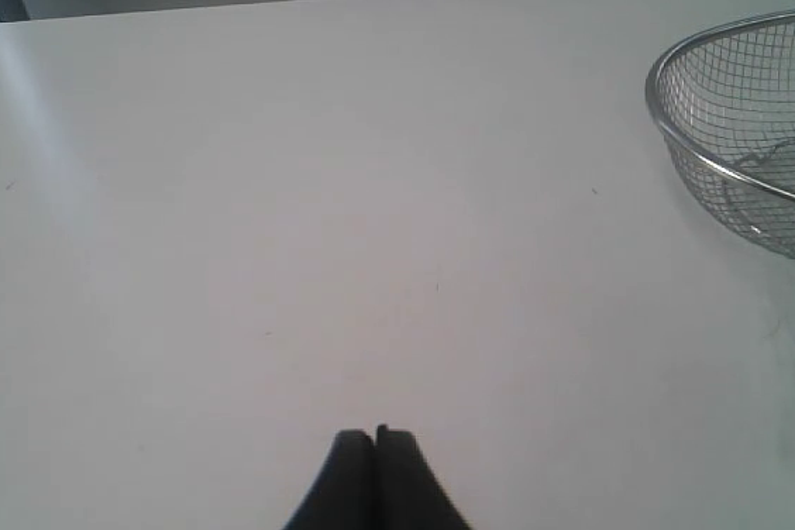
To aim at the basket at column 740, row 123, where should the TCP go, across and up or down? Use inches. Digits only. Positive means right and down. (+9.1, -0.8)
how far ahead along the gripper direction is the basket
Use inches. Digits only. 13.5
